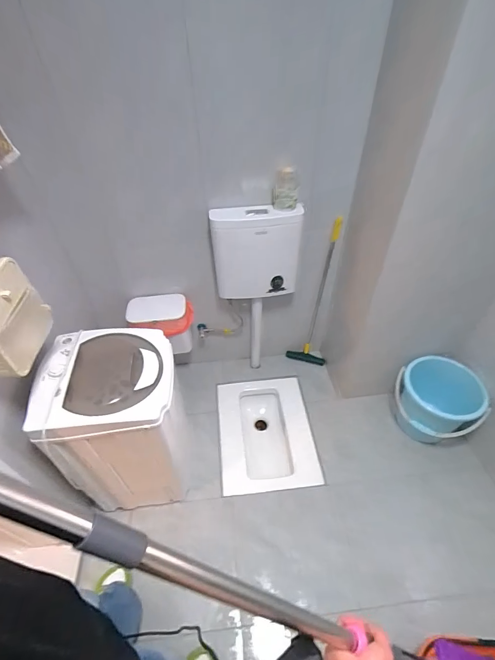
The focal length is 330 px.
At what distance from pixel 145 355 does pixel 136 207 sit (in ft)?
2.675

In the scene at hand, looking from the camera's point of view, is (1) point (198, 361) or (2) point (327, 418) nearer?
(2) point (327, 418)

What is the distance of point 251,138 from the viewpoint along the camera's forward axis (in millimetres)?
994

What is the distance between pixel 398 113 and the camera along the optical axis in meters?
1.015

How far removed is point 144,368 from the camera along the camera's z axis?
0.987m

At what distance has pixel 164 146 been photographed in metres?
1.103

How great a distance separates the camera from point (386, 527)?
1.176 m

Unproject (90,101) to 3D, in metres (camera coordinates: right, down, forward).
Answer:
(-0.463, -0.674, 0.965)

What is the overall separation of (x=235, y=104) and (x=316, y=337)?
1173mm

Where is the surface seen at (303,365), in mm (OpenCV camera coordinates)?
(297, 190, 1743)

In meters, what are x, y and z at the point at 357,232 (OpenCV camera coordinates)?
(0.481, -0.427, 1.435)

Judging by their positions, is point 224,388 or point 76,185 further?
point 224,388

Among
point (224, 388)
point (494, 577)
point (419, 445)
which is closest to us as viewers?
point (494, 577)

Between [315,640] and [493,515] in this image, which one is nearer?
[315,640]

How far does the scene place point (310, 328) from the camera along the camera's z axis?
5.336 ft

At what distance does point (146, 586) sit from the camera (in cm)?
112.3

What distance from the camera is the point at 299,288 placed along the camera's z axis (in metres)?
1.413

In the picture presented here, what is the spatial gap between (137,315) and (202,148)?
72.0 cm

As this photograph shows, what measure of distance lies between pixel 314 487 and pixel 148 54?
1455 mm

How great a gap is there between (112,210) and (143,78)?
77.8 centimetres

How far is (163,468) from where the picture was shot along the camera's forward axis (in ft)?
3.764

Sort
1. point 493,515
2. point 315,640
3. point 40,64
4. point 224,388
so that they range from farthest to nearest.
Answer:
point 224,388, point 493,515, point 40,64, point 315,640

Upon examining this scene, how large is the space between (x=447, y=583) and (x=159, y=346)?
116.1 cm
